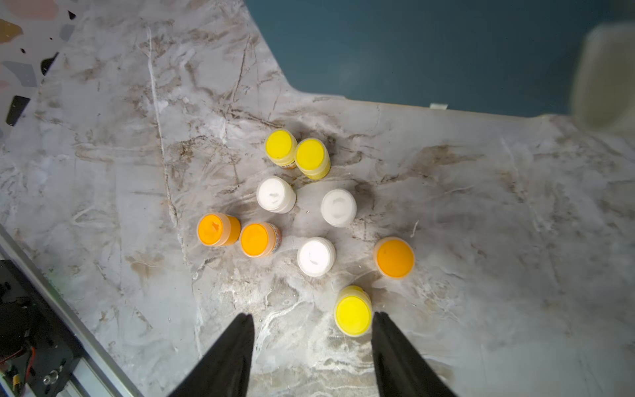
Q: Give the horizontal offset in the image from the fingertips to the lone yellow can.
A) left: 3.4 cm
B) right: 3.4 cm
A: B) right: 3.4 cm
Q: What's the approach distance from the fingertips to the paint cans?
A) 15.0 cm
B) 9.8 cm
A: B) 9.8 cm
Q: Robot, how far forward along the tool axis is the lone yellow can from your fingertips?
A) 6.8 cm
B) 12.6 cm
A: A) 6.8 cm
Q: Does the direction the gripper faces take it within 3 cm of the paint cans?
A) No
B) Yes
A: A) No
